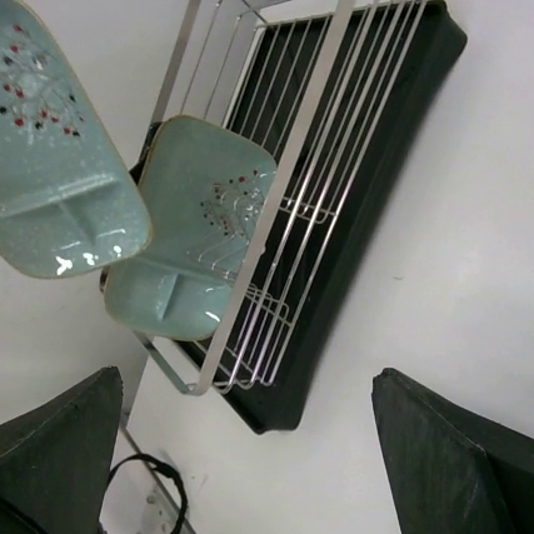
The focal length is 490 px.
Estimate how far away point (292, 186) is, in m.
0.492
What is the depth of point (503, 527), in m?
0.074
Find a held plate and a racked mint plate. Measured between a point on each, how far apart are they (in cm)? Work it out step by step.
Held plate: at (11, 138), depth: about 35.5 cm
Racked mint plate: at (185, 238), depth: about 47.5 cm
Offset in the image plane: about 12.3 cm
Depth offset = 47.5 - 35.5 = 12.0 cm
Straight-line distance = sqrt(offset in the image plane^2 + depth offset^2) = sqrt(12.3^2 + 12.0^2) = 17.2 cm
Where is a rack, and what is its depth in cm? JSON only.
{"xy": [328, 138], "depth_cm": 47.0}
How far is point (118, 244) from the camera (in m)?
0.414
